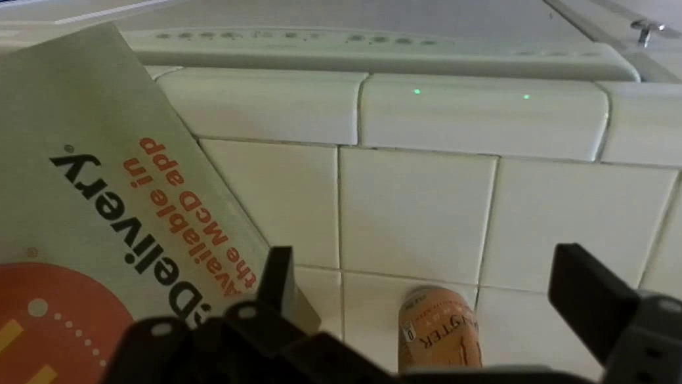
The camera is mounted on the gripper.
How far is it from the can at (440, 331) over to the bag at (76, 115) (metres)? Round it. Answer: 0.29 m
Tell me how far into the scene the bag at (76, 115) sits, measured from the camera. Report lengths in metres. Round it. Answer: 0.29 m, roughly.
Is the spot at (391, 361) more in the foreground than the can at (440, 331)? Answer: No
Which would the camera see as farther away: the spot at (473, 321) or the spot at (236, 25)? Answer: That would be the spot at (236, 25).
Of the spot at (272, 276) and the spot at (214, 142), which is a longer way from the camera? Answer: The spot at (214, 142) is farther.
